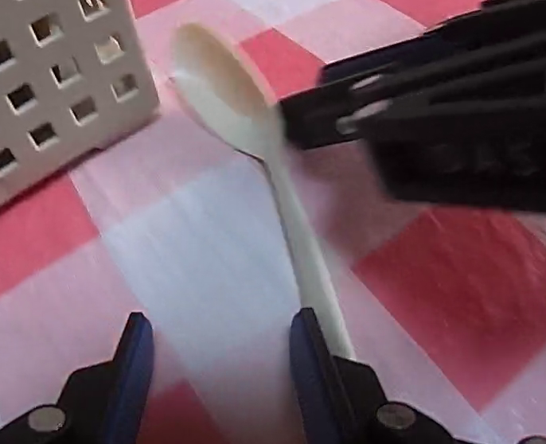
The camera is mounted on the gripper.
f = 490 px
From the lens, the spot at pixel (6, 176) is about 154 mm away.
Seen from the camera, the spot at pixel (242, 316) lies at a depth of 138 mm.
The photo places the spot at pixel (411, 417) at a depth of 80 mm.
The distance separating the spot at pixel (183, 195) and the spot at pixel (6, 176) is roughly 64 mm.
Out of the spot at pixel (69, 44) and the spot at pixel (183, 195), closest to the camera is the spot at pixel (69, 44).
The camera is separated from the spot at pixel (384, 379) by 125 mm.
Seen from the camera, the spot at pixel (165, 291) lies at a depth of 144 mm.
